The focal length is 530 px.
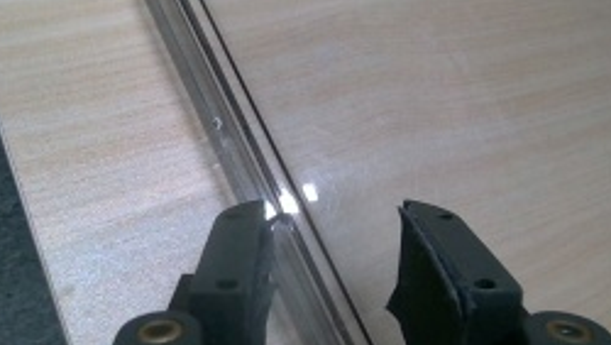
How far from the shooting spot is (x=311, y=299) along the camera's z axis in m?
0.11

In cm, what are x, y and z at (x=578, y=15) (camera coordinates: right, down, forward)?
(8.8, -5.0, 17.8)

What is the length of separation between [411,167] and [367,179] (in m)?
0.01

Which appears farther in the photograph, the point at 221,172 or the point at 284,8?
the point at 284,8

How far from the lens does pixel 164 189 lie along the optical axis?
0.356 feet

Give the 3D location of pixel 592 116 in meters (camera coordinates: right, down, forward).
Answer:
(0.084, -0.016, 0.159)

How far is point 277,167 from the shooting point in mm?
119

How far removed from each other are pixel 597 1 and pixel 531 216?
0.09 meters

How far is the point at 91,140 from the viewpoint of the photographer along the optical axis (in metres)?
0.11

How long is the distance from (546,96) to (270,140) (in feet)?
0.28

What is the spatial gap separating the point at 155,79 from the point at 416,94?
6.7cm

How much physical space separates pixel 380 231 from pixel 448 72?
54 millimetres

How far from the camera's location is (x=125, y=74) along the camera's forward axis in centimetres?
11.7

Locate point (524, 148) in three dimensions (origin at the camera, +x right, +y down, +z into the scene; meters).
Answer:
(0.058, -0.006, 0.145)

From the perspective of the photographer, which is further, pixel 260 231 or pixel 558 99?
pixel 558 99

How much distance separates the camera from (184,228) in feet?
0.35

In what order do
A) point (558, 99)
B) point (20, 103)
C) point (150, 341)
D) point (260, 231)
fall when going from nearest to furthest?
point (150, 341), point (260, 231), point (20, 103), point (558, 99)

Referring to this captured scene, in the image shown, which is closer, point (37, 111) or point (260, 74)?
point (37, 111)

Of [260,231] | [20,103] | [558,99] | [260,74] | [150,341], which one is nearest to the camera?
[150,341]

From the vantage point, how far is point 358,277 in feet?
0.37

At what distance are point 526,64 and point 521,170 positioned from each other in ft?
0.12

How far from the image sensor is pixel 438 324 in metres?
0.07

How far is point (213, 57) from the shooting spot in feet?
0.41
